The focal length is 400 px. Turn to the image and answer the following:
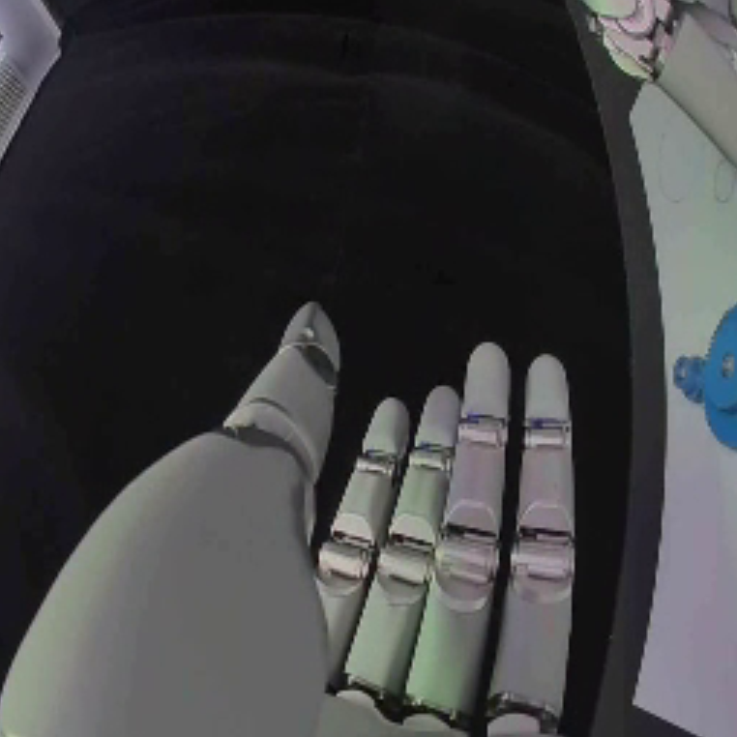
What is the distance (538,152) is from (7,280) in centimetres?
123.0

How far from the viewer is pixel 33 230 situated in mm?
763

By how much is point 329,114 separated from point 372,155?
0.139m

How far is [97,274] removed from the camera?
708mm

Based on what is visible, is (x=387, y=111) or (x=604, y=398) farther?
(x=387, y=111)

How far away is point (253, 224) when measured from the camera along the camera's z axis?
2.392 feet

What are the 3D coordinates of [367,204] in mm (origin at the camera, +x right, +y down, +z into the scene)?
(5, -242, 737)

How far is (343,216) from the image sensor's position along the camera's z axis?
2.392 feet

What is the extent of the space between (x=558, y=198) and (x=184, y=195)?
74.0 cm

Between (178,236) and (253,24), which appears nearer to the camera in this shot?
(178,236)

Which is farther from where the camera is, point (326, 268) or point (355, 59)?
point (355, 59)

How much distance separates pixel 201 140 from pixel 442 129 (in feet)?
1.690

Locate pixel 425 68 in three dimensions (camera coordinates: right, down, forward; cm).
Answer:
(15.6, -55.4, 86.7)

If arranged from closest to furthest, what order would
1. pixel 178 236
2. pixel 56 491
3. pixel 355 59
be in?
1. pixel 56 491
2. pixel 178 236
3. pixel 355 59

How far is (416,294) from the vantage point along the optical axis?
2.210ft

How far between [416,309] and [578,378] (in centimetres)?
27.7

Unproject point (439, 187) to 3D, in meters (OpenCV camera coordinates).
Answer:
(0.141, -0.272, 0.748)

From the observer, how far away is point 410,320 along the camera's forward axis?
0.658m

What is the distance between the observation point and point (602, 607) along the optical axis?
483 mm

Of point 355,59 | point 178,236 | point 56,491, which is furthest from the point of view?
point 355,59

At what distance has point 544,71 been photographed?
868mm

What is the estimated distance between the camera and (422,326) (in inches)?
25.77

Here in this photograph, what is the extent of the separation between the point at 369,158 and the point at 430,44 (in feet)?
1.189
